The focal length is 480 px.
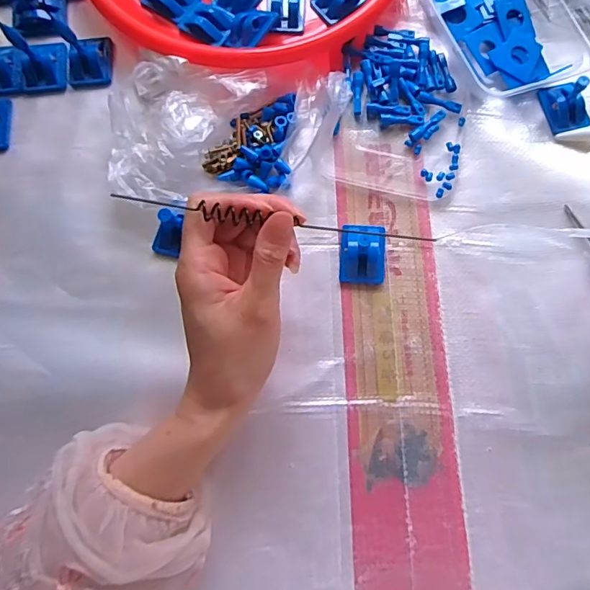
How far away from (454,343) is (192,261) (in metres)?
0.20

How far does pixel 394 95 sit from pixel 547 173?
0.470 ft

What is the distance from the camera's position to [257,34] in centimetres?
38.2

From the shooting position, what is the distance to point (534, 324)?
360mm

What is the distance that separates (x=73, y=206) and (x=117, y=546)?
0.23m

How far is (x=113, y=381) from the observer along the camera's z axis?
37.7 centimetres

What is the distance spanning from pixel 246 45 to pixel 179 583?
37.2cm

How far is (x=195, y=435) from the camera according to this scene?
0.30 meters

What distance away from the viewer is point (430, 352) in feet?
1.19

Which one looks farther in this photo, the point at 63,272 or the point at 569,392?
the point at 63,272

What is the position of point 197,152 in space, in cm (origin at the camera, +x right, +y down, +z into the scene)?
(-7.4, -11.3, 36.9)

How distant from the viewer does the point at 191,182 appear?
1.225 ft

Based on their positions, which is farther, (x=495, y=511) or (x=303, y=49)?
(x=303, y=49)

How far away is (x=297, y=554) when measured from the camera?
1.168ft

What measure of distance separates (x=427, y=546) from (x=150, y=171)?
32.0 cm

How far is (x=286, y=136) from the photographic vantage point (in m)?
0.38

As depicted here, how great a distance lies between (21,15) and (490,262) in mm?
452

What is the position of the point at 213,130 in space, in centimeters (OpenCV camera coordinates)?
(-6.2, -13.1, 37.0)

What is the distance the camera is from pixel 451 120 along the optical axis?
1.230 ft

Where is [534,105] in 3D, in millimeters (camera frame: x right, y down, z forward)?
(210, -166, 376)
